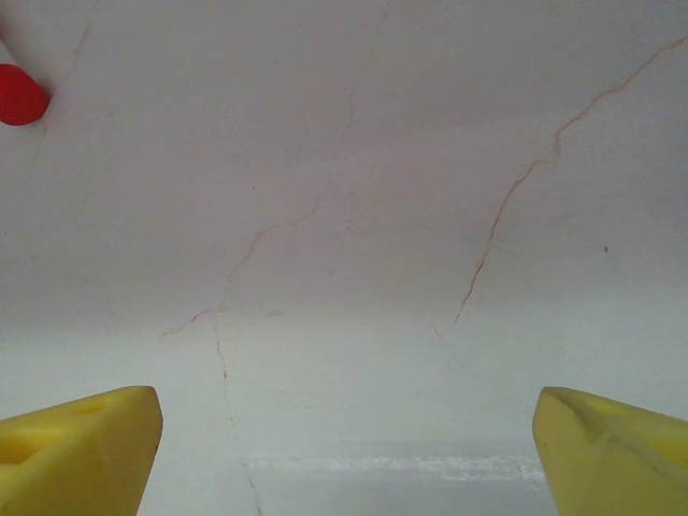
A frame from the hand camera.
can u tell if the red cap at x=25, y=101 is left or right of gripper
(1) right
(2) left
(2)

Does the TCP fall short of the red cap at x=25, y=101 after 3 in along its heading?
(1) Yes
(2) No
(1)

